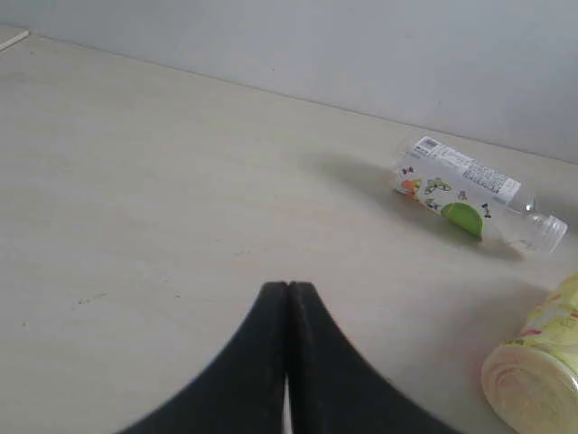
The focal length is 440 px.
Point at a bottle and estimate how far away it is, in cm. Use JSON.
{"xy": [480, 199], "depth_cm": 44.6}
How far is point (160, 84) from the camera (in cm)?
59.7
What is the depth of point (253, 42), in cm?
61.3
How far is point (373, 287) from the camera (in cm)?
38.3
